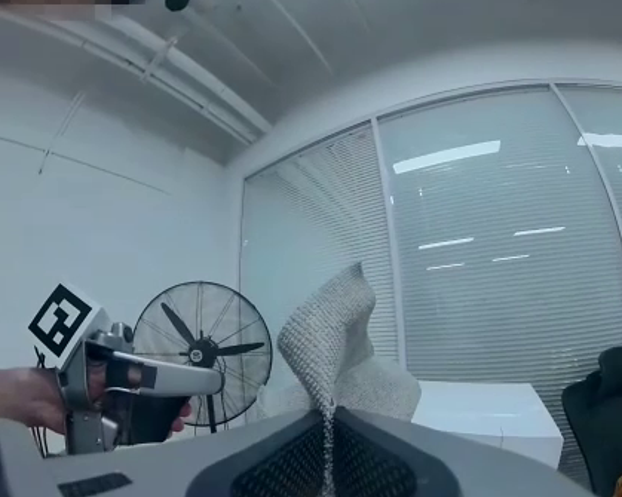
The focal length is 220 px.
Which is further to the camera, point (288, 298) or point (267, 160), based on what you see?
point (267, 160)

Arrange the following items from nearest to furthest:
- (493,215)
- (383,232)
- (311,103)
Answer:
1. (493,215)
2. (383,232)
3. (311,103)

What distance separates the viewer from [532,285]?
65.6cm

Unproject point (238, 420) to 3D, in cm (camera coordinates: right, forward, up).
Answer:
(-52.2, 119.8, -112.7)

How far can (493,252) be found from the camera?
0.784 m

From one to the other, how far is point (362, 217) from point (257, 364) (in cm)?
97.8

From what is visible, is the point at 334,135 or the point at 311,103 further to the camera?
the point at 311,103

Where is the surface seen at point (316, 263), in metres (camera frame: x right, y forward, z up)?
(0.033, 1.280, -0.083)

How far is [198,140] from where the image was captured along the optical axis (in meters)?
1.847

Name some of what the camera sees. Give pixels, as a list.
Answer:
- cloth [331, 350]

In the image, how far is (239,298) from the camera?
118.0 cm

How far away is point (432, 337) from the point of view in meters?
0.823

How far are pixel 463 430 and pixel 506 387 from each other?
10.54 inches

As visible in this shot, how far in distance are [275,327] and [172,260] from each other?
82.5cm

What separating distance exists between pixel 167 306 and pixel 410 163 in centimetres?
147.8

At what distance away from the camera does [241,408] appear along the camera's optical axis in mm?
986

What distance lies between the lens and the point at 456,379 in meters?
0.710

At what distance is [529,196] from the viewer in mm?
751
